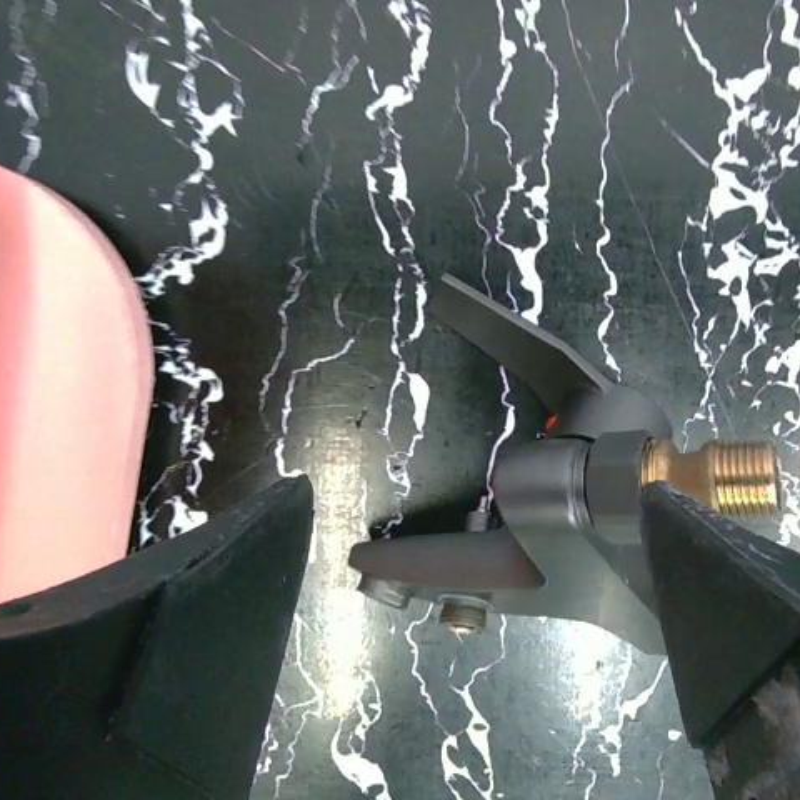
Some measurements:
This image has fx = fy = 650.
Fingertips to the dark grey forked fitting at (569, 500): how far (cm)? No need to be exact. Don't use digits. Four centimetres
